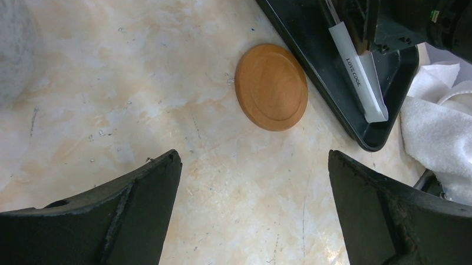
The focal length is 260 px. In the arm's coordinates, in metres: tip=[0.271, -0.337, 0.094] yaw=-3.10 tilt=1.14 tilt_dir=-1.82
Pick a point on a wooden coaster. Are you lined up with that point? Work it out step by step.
Wooden coaster: pixel (269, 78)
Where the gripper would land if lowered straight down: (203, 161)
Error right in the picture ~ 0.064 m
Error up in the picture ~ 0.084 m
Picture right, in the arm's axes = (cos(yaw), sin(yaw)) = (cos(-3.10), sin(-3.10)) = (-0.999, -0.042)
Picture up, in the arm's axes = (-sin(yaw), cos(yaw)) = (0.042, -0.999)
Move = error right * picture right + error up * picture up = 0.064 * (-0.999, -0.042) + 0.084 * (0.042, -0.999) = (-0.060, -0.087) m
Target = tip + move = (0.271, -0.337) + (-0.060, -0.087) = (0.211, -0.424) m
Length of the move = sqrt((-0.060)**2 + (-0.087)**2) = 0.106 m
Lined up (within 0.02 m)? 0.106 >= 0.02, so no
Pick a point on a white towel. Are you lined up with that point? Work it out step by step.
White towel: pixel (450, 116)
Where the gripper would land if lowered straight down: (203, 161)
Error right in the picture ~ 0.366 m
Error up in the picture ~ 0.073 m
Picture right, in the arm's axes = (cos(yaw), sin(yaw)) = (cos(-3.10), sin(-3.10)) = (-0.999, -0.042)
Picture up, in the arm's axes = (-sin(yaw), cos(yaw)) = (0.042, -0.999)
Move = error right * picture right + error up * picture up = 0.366 * (-0.999, -0.042) + 0.073 * (0.042, -0.999) = (-0.363, -0.088) m
Target = tip + move = (0.271, -0.337) + (-0.363, -0.088) = (-0.092, -0.425) m
Length of the move = sqrt((-0.363)**2 + (-0.088)**2) = 0.374 m
Lined up (within 0.02 m)? 0.374 >= 0.02, so no
